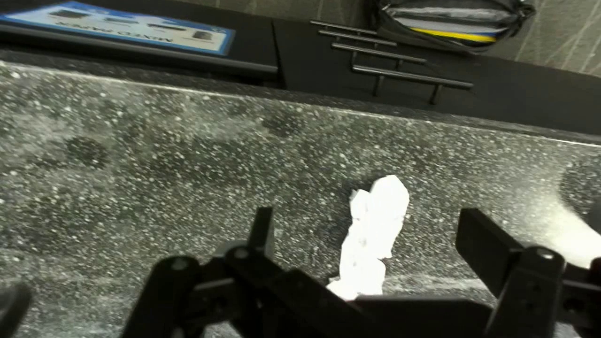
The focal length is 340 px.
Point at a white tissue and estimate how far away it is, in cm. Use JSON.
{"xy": [378, 205], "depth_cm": 32.7}
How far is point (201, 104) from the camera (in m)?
0.298
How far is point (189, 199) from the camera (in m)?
0.346
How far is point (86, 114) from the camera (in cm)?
29.2
